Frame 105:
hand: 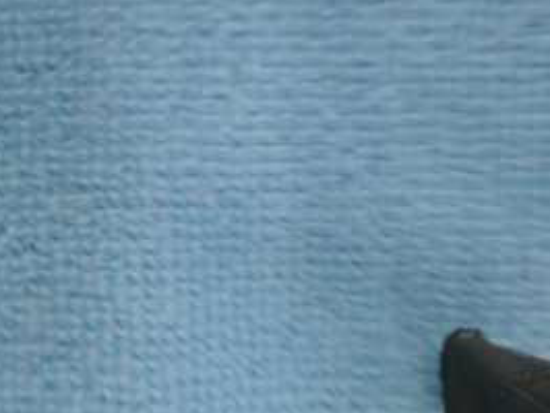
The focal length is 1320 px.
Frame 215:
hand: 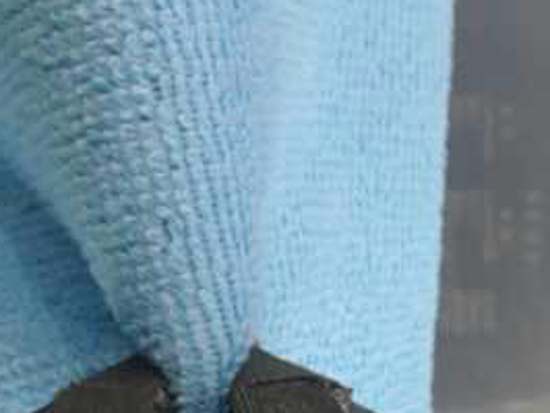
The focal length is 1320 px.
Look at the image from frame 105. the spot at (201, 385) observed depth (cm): 16.5
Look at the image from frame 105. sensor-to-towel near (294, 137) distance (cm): 16.2
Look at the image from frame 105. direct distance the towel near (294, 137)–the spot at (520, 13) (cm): 3.0
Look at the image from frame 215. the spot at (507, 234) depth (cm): 29.6
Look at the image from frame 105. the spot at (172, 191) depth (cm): 16.3
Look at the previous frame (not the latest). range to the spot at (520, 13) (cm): 16.0
